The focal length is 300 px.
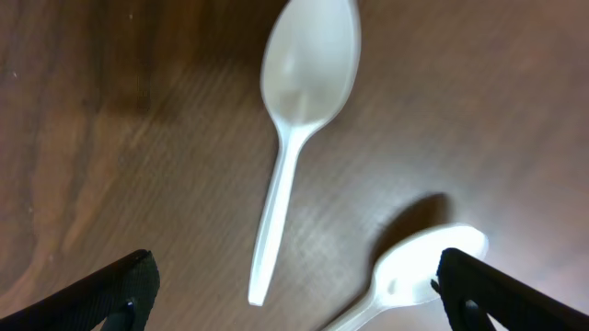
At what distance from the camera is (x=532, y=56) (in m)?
0.129

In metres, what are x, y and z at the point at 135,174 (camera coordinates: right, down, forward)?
(-0.078, 0.005, 0.150)

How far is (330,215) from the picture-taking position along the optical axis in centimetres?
15.5

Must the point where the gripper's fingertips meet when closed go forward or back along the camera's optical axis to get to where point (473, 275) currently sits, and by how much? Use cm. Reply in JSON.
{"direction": "back", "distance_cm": 1.7}

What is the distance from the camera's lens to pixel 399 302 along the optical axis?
164 mm

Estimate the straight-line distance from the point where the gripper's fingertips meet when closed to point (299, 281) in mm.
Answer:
80

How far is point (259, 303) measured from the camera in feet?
0.569

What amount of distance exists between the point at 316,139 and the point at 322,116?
0.015 meters

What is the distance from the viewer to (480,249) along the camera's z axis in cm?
15.4

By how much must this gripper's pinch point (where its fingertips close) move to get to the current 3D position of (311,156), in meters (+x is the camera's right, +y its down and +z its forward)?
(0.010, -0.038, 0.050)

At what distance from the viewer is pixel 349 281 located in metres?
0.168

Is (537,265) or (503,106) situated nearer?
(503,106)

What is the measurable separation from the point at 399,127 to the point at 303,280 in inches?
3.87

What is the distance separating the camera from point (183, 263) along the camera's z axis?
0.166 m

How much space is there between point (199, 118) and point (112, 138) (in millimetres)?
45

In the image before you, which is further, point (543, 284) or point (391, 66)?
point (543, 284)

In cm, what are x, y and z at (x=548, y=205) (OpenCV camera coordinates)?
(13.1, 2.1, 15.1)

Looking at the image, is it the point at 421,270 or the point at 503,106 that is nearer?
the point at 503,106

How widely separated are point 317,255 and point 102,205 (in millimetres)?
117

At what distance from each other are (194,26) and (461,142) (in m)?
0.133

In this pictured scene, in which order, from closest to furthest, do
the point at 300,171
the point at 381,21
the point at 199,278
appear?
the point at 381,21
the point at 300,171
the point at 199,278

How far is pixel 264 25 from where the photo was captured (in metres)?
0.127

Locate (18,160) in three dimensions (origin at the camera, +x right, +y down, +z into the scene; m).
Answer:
(-0.137, -0.002, 0.148)

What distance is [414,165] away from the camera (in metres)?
0.146

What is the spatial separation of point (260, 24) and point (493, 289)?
12.2cm

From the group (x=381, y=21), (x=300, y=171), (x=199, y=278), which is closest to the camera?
(x=381, y=21)

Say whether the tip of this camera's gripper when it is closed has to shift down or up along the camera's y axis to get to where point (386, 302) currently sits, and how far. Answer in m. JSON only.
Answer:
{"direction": "down", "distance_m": 0.042}
